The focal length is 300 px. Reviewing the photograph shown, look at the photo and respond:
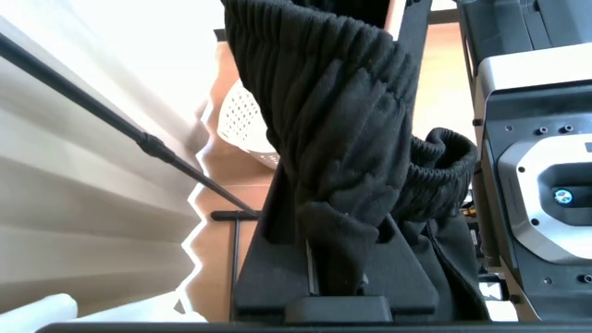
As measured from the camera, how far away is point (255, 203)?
1.312 metres
